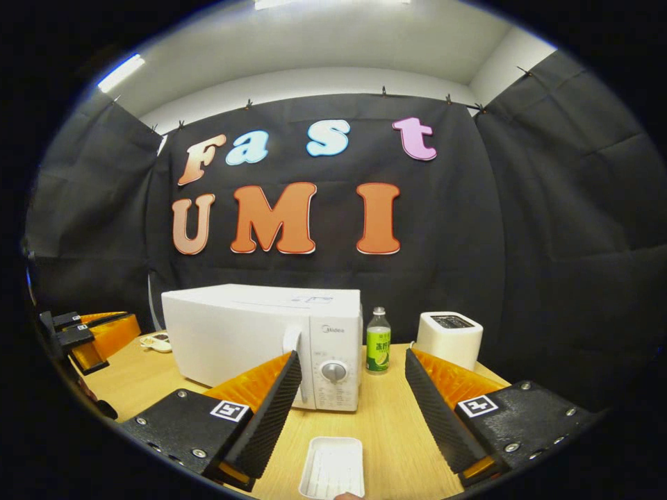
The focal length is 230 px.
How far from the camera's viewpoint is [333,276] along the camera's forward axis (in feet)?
2.607

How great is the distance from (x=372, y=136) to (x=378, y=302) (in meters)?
0.783

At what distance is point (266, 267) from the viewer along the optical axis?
2.688 ft

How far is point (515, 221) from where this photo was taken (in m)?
0.677

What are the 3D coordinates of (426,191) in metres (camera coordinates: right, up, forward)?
(0.362, 0.266, 0.790)

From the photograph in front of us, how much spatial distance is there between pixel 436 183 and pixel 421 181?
6.7 centimetres

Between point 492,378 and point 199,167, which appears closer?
point 492,378

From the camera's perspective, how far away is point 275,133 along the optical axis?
878 millimetres

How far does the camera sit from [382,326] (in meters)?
0.514

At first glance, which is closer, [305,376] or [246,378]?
[246,378]

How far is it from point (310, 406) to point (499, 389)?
377 mm

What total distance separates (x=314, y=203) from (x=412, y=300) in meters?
0.554

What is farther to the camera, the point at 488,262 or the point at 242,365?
the point at 488,262

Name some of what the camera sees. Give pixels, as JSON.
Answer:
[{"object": "smooth wood-grain table", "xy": [388, 431]}]

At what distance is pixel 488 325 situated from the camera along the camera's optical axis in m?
0.686

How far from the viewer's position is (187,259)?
0.856 m

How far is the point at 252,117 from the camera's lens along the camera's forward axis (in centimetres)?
91.2

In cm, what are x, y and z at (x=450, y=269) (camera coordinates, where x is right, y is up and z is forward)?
(44.0, -8.3, 74.8)
